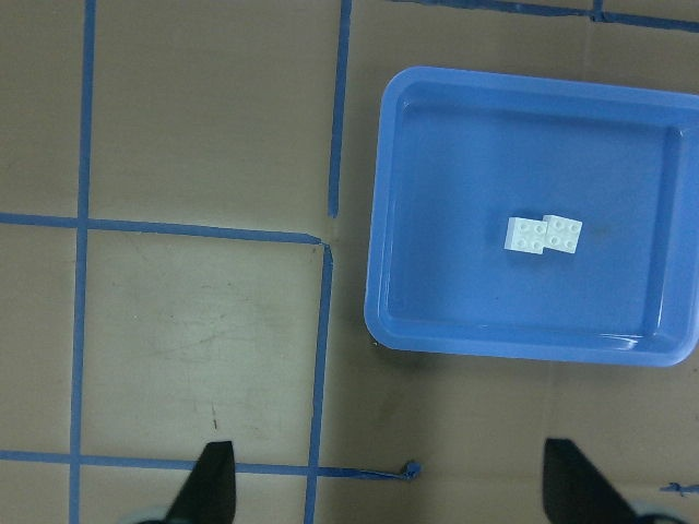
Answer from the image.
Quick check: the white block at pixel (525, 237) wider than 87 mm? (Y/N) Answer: N.
